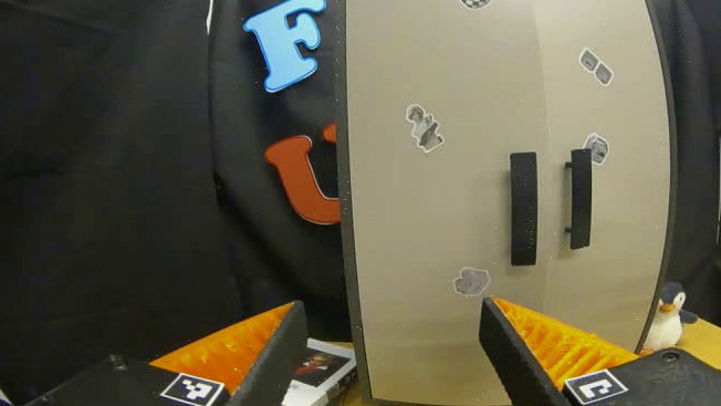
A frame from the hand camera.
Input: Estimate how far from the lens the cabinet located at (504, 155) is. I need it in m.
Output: Approx. 0.379 meters.
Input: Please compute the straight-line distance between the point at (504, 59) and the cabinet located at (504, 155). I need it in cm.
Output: Approx. 13.0 centimeters.
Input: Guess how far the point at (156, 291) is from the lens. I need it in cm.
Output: Approx. 75.7 centimeters.
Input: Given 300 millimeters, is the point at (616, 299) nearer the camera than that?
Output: No.
